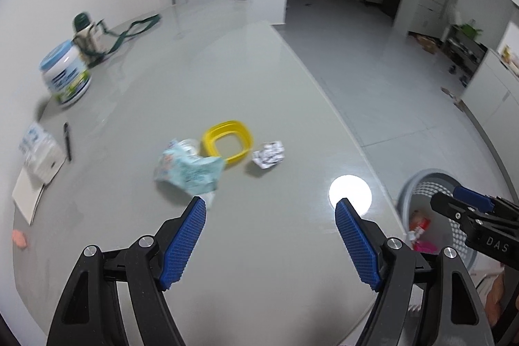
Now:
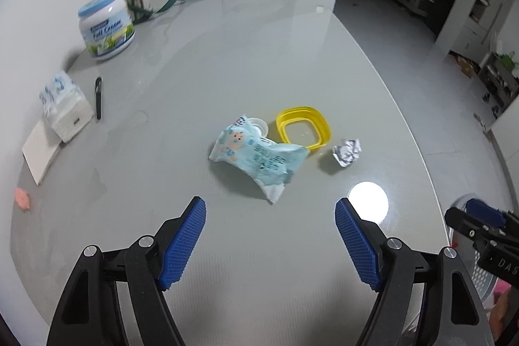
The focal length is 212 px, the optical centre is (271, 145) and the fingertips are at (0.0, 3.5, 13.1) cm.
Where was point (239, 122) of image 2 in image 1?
[171, 145]
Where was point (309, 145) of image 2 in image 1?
[236, 154]
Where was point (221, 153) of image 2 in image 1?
[159, 174]
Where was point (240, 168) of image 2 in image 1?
[173, 183]
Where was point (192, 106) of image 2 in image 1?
[141, 137]
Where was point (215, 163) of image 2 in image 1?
[160, 183]
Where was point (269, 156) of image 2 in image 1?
[193, 170]
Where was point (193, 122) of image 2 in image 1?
[142, 151]
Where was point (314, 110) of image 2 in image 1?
[237, 122]
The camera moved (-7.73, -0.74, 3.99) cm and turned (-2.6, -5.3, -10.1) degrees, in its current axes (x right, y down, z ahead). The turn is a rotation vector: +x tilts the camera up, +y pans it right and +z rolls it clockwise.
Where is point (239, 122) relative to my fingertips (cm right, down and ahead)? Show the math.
In image 1: (171, 145)
Lens distortion: too large to triangulate
Depth ≈ 25.3 cm
Right of the camera = (x − centre x) × depth / focal length = (239 − 271) × 25.3 / 212 = -3.8 cm
Down from the camera = (y − centre y) × depth / focal length = (122 − 145) × 25.3 / 212 = -2.7 cm
Offset = (right, down, depth) − fingertips = (-3.8, -2.7, 25.3) − (0.0, 3.5, 13.1) = (-3.8, -6.2, 12.2) cm
Would closing now pinch that exact spot? no
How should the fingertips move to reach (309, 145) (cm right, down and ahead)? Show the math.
In image 1: (236, 154)
Lens distortion: small
Without the rotation = (236, 154) rotated by (2.6, 5.3, 10.1) degrees = (256, 140)
Shift in x = 256 − 309 = -53 px
Pixels from centre = 256 − 271 = -15 px
Depth = (focal length × move right − pixels from centre × move ahead) / shift = (212 × (-7.73) − (-15) × 3.99) / (-53) = (-1638.76 − (-59.85)) / (-53) = -1578.91 / (-53) = 29.8 cm
Right of the camera ≈ 5.5 cm
Down from the camera ≈ 0.0 cm
Offset = (right, down, depth) − fingertips = (5.5, 0.0, 29.8) − (0.0, 3.5, 13.1) = (5.5, -3.5, 16.7) cm
Would closing now pinch that exact spot? no
